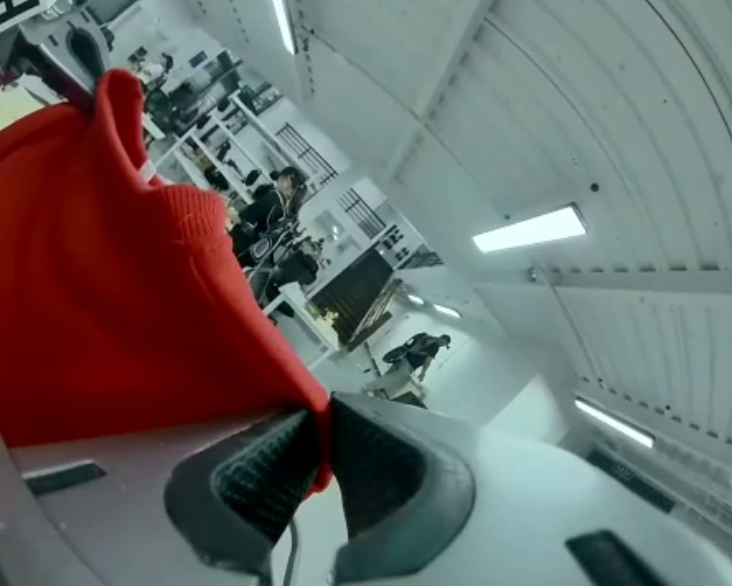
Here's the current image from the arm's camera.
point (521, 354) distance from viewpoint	3.5 m
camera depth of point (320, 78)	2.6 m
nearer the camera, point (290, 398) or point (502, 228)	point (290, 398)
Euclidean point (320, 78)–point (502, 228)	3.0 m
